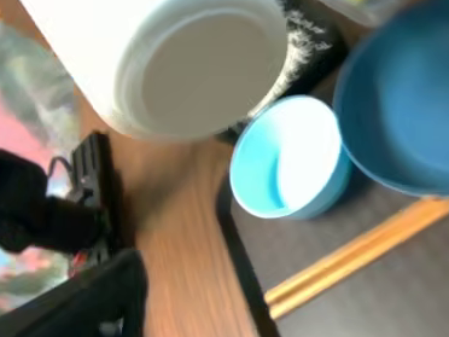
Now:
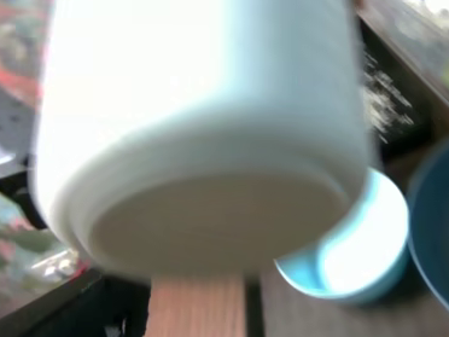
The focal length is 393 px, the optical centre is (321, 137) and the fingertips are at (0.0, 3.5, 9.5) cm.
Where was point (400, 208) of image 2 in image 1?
[330, 120]
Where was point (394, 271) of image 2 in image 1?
[340, 173]
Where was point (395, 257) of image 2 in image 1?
[336, 161]
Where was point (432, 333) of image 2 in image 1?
[385, 212]
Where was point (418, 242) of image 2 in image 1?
[351, 141]
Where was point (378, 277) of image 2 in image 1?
[328, 181]
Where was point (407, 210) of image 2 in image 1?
[336, 119]
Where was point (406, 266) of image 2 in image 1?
[349, 168]
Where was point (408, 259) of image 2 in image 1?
[348, 161]
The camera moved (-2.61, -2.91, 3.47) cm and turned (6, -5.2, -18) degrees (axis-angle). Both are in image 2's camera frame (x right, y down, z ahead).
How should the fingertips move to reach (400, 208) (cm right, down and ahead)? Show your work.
Match in image 1: (330, 120)
Lens distortion: small
With the camera's turn undone = (330, 120) rotated by (-6, 5.2, 18) degrees = (364, 170)
Parallax in y = 170 - 208 = -38 px
Pixels from centre = 170 - 137 = 33 px
Depth = (focal length * move down - pixels from centre * move ahead) / parallax = (393 * (-2.91) - 33 * 3.47) / (-38) = (-1143.63 - 114.51) / (-38) = -1258.14 / (-38) = 33.1 cm
Right of the camera = (x - centre x) * depth / focal length = (400 - 321) * 33.1 / 393 = 6.7 cm
Down from the camera = (y - centre y) * depth / focal length = (208 - 137) * 33.1 / 393 = 6.0 cm
From the fingertips = (right, down, depth) - fingertips = (6.7, 6.0, 33.1) - (0.0, 3.5, 9.5) = (6.7, 2.5, 23.6) cm
Would the fingertips close on that exact spot? no
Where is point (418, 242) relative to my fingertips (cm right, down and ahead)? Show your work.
Match in image 1: (351, 141)
Lens distortion: small
With the camera's turn undone = (351, 141) rotated by (-6, 5.2, 18) degrees = (378, 197)
Parallax in y = 197 - 242 = -45 px
Pixels from centre = 197 - 137 = 60 px
Depth = (focal length * move down - pixels from centre * move ahead) / parallax = (393 * (-2.91) - 60 * 3.47) / (-45) = (-1143.63 - 208.2) / (-45) = -1351.83 / (-45) = 30.0 cm
Right of the camera = (x - centre x) * depth / focal length = (418 - 321) * 30.0 / 393 = 7.4 cm
Down from the camera = (y - centre y) * depth / focal length = (242 - 137) * 30.0 / 393 = 8.0 cm
From the fingertips = (right, down, depth) - fingertips = (7.4, 8.0, 30.0) - (0.0, 3.5, 9.5) = (7.4, 4.5, 20.5) cm
Would the fingertips close on that exact spot? no
